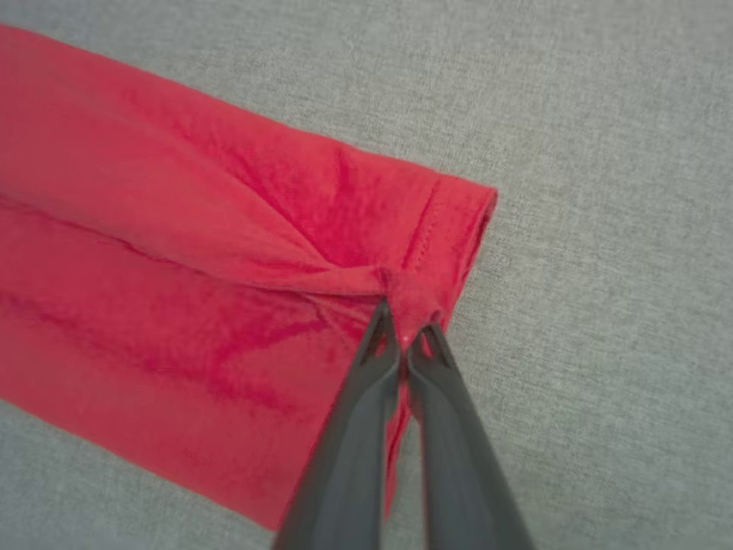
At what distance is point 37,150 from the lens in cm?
15.1

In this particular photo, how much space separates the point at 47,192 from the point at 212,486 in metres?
0.129

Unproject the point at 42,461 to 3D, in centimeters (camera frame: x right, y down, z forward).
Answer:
(-13.1, 7.5, 15.3)

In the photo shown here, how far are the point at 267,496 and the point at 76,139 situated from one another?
15.3 centimetres

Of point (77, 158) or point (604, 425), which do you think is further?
point (77, 158)

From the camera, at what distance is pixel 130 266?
0.493 ft

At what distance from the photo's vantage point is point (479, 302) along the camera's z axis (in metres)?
0.135

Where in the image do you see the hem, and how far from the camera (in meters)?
(470, 222), 0.122 meters

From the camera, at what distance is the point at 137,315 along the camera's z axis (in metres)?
0.147

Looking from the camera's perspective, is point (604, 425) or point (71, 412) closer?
point (604, 425)

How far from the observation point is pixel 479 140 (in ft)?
0.480

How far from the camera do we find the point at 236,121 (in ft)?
0.482

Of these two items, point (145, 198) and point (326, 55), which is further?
point (326, 55)

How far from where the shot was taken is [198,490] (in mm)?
137

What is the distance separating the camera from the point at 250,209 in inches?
5.44

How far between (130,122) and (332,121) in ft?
0.257

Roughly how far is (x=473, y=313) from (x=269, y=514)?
3.95 inches

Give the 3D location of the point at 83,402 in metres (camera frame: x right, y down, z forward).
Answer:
(-0.107, 0.048, 0.145)
